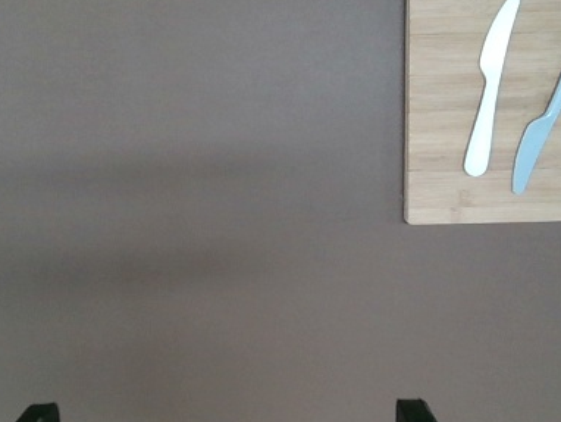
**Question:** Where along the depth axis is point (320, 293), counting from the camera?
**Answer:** Somewhere near 60.6 cm.

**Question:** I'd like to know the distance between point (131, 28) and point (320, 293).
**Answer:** I get 33.2 cm.

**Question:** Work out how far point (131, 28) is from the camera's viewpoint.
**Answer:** About 55.5 cm from the camera.

